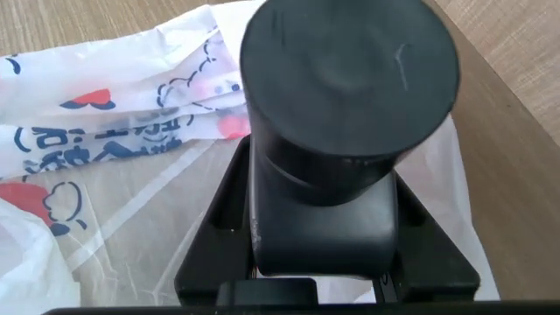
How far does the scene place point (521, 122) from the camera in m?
0.241

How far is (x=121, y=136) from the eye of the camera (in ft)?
0.649

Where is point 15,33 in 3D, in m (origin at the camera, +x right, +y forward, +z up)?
(-0.213, 0.234, 0.100)

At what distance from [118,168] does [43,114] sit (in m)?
0.053

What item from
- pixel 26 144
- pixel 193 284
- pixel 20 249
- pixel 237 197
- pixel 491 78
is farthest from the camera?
pixel 491 78

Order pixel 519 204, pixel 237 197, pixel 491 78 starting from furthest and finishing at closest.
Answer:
pixel 491 78, pixel 519 204, pixel 237 197

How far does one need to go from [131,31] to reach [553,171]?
361 millimetres

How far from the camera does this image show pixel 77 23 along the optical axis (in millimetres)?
241

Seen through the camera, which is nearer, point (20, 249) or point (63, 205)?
point (20, 249)

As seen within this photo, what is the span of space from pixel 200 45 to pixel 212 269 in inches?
6.57

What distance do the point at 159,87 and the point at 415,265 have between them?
19.2cm

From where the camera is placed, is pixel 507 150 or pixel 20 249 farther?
pixel 507 150

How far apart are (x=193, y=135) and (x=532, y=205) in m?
0.258

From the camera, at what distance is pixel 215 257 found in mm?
75

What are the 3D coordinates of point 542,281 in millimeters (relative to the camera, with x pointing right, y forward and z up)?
(182, 196, -86)

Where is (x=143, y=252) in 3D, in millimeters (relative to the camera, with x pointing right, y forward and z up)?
(-84, 180, -60)

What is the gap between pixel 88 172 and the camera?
0.636 feet

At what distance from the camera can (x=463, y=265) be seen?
74 mm

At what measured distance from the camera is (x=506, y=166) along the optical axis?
0.225 m

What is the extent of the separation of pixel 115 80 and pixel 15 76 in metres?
0.049

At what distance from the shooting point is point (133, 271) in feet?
0.575

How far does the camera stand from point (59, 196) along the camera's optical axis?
0.187m
